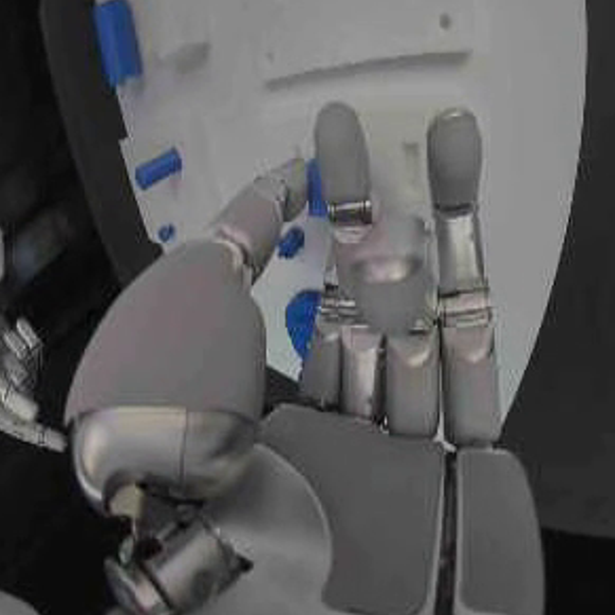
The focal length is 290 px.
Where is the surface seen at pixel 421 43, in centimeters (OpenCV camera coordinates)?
(4.7, -8.2, 9.0)

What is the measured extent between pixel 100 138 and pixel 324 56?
1.023 feet

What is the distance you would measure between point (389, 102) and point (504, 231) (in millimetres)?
72

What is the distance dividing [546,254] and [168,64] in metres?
0.254

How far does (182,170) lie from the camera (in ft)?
0.672

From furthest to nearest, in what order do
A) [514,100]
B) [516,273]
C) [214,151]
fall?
[214,151], [516,273], [514,100]

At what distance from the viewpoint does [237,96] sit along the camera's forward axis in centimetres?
14.8

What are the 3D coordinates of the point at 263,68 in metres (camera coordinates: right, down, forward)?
(-0.022, -0.098, 0.127)

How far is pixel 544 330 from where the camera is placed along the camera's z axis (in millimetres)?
131

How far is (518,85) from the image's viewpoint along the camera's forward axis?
0.275ft

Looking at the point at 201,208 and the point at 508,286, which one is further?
the point at 201,208

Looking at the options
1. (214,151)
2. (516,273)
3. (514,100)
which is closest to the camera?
(514,100)

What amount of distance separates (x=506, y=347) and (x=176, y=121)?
0.251 metres

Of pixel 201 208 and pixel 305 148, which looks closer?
pixel 305 148

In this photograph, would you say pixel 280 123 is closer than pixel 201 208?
Yes

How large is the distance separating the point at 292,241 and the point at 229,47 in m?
0.102

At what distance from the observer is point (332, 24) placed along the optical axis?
4.00 inches

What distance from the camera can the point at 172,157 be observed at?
0.637 feet

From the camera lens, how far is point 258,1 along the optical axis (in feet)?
0.357

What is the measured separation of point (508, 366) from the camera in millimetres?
151

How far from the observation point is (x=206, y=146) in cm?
18.0

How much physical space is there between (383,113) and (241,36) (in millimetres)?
87

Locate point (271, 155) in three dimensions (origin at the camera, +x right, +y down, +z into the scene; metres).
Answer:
(-0.021, -0.070, 0.157)
